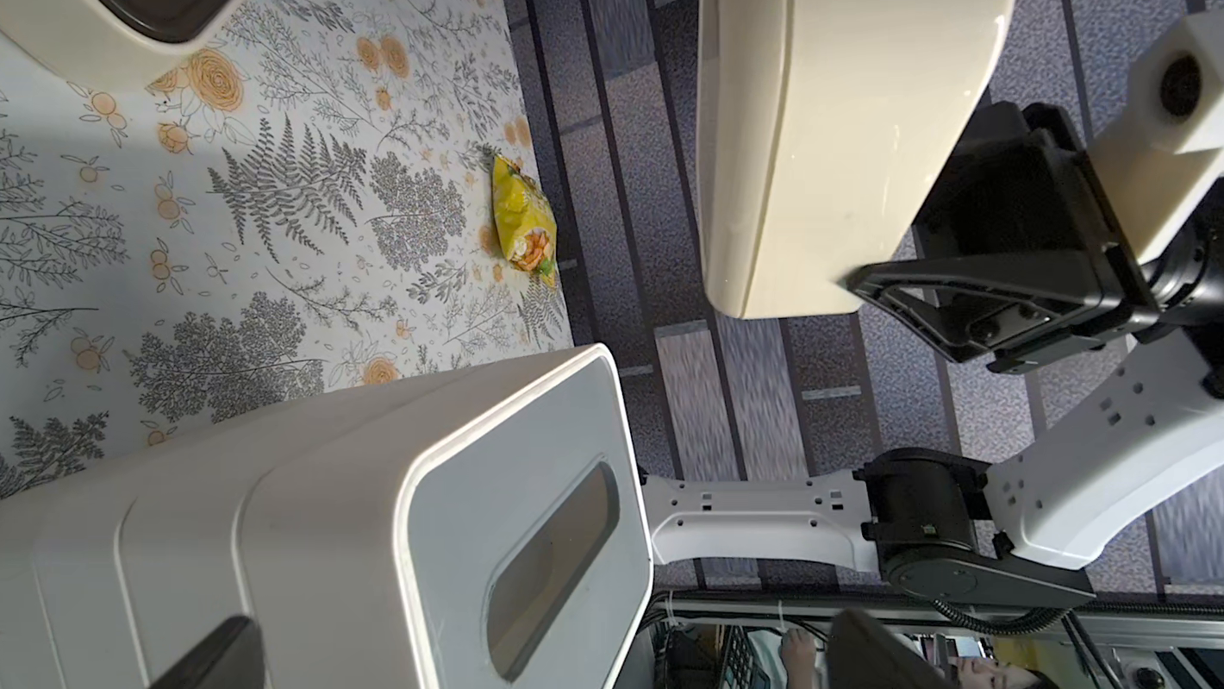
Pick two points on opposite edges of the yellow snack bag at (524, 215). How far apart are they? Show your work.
Real span ≈ 12.0 cm
Opposite edges: (518, 165), (531, 272)
Apparent span = sqrt((531 - 518)^2 + (272 - 165)^2) = 108 px
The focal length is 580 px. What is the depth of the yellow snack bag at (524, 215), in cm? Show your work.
Depth = focal length * real span / apparent span = 580 * 12.0 / 108 = 64.4 cm
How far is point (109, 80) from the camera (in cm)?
30.8
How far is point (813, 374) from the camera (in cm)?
77.0
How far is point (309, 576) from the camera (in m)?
0.15
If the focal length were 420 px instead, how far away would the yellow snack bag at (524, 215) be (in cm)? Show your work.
Depth = focal length * real span / apparent span = 420 * 12.0 / 108 = 46.7 cm
